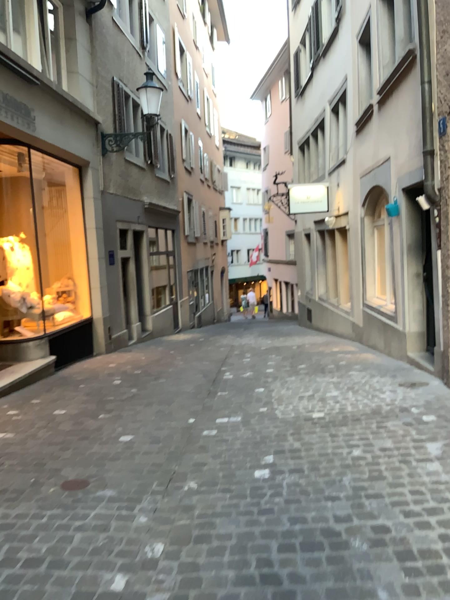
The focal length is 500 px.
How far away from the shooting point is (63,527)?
2.58 meters

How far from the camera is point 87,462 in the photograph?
11.4 ft

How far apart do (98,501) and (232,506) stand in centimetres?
78

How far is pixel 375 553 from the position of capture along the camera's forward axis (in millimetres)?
2229

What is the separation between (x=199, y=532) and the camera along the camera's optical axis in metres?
2.50

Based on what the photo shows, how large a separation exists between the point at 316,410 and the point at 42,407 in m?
2.65

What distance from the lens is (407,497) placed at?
8.91 feet

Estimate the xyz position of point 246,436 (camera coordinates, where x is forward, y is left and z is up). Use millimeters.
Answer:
(3924, -174, -1119)

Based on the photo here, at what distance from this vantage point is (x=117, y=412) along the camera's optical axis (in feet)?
15.5

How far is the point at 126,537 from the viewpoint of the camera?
2486 mm

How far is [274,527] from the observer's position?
8.18 feet

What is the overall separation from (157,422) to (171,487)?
4.59ft

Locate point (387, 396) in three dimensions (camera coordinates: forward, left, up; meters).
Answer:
(4.62, -1.50, -0.95)

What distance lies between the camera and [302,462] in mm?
3303

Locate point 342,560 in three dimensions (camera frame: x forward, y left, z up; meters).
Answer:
(2.19, -0.52, -1.17)
